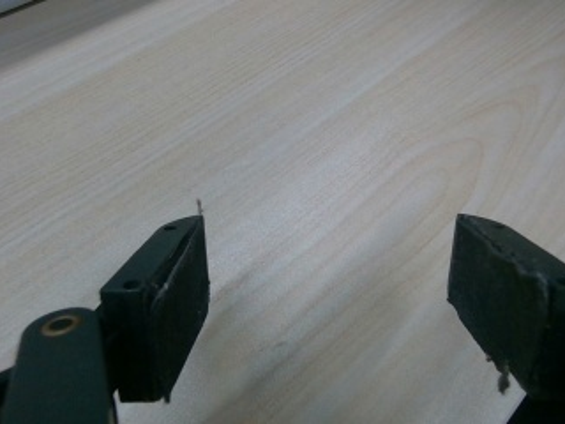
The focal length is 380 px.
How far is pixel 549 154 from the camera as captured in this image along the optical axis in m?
0.145

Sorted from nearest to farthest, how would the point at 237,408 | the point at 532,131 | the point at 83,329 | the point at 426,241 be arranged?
the point at 83,329 < the point at 237,408 < the point at 426,241 < the point at 532,131

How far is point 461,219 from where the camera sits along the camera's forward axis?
89 millimetres

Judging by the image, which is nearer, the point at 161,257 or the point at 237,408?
the point at 161,257

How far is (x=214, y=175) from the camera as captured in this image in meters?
0.139

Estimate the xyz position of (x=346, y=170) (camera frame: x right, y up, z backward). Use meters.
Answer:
(0.024, 0.015, -0.140)

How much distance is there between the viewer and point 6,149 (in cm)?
14.3

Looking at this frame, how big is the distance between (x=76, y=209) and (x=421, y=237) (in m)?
0.117

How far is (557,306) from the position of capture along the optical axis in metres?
0.062

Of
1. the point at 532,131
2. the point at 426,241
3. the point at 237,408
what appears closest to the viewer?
the point at 237,408

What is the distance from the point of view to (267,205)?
0.438ft

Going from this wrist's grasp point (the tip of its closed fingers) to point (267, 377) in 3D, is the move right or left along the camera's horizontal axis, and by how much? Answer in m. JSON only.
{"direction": "left", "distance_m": 0.019}

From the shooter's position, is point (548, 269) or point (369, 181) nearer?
point (548, 269)

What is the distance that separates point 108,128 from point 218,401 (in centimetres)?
10.6

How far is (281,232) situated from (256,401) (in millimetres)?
52

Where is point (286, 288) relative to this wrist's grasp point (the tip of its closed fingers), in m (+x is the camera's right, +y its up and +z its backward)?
(-0.013, -0.017, -0.008)

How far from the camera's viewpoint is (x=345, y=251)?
0.414 feet

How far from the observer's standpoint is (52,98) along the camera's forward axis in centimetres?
15.4

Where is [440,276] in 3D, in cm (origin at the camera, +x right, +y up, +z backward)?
(5.2, -2.1, -12.2)

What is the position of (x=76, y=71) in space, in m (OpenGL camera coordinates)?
(-0.084, 0.058, -0.161)

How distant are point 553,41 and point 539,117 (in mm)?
51

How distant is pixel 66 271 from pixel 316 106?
0.106 meters

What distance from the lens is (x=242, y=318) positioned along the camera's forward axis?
0.381 feet

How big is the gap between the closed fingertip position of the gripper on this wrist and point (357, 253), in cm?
1.7

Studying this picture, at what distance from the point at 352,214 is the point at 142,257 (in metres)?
0.078

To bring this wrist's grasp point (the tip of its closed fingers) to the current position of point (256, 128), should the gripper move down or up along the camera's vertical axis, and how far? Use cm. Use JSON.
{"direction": "up", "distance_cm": 4.0}

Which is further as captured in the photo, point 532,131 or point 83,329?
point 532,131
